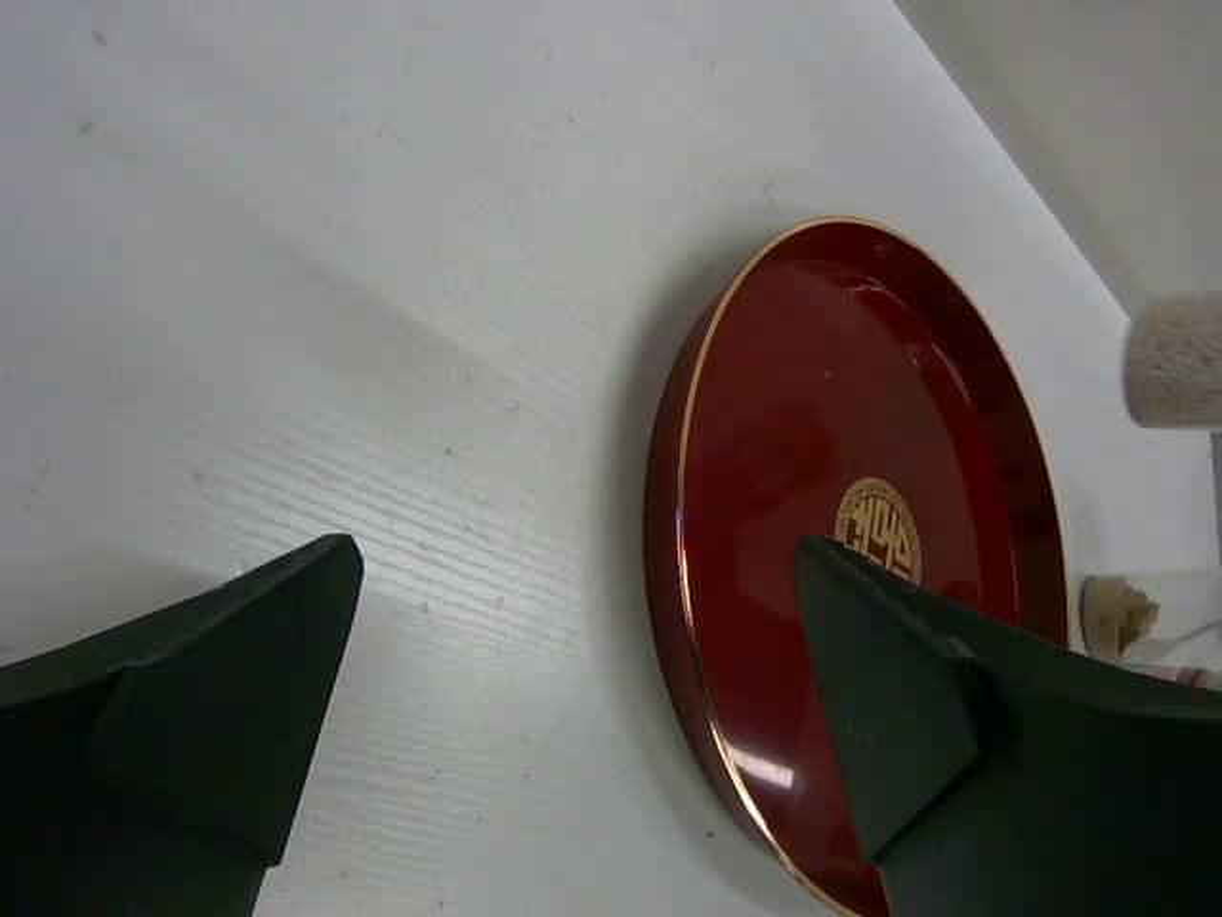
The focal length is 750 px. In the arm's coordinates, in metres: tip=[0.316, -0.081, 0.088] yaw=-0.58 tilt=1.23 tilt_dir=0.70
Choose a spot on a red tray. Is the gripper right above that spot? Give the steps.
Red tray: pixel (842, 402)
Where the gripper would land: (409, 581)
Offset right in the image ≈ 0.203 m
Offset up in the image ≈ 0.093 m
Image right, in the arm's axes = (cos(yaw), sin(yaw)) = (cos(-0.58), sin(-0.58)) = (0.836, -0.548)
Image up, in the arm's axes = (-sin(yaw), cos(yaw)) = (0.548, 0.836)
Move = offset right * image right + offset up * image up = 0.203 * (0.836, -0.548) + 0.093 * (0.548, 0.836) = (0.221, -0.033) m
Target = tip + move = (0.316, -0.081) + (0.221, -0.033) = (0.537, -0.114) m
Length of the move = sqrt(0.221^2 + (-0.033)^2) = 0.223 m
Lined up (within 0.02 m)? 0.223 >= 0.02, so no
